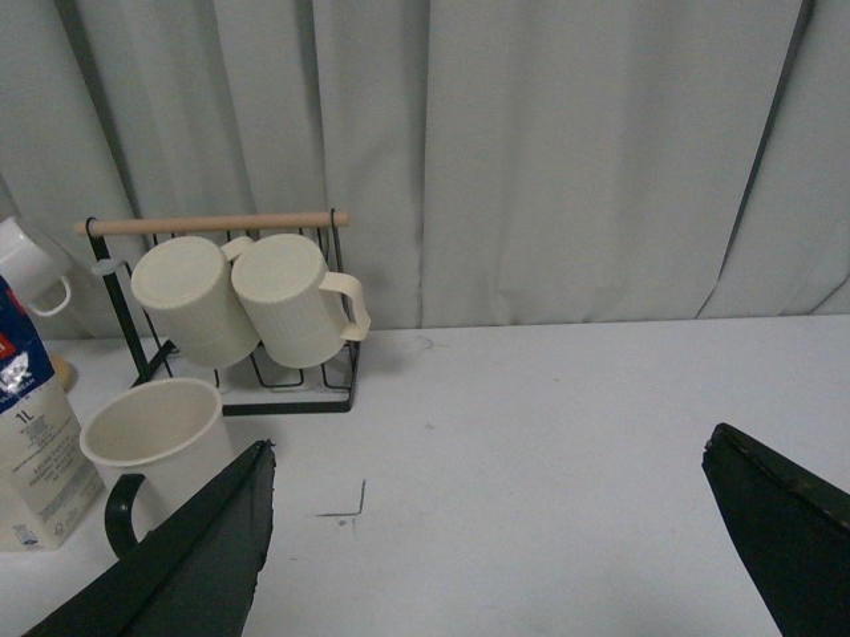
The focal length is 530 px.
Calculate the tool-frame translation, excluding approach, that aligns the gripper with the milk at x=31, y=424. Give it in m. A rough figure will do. Left by 0.28 meters, down by 0.17 meters.
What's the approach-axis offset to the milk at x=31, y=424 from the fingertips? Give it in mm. 199 millimeters.
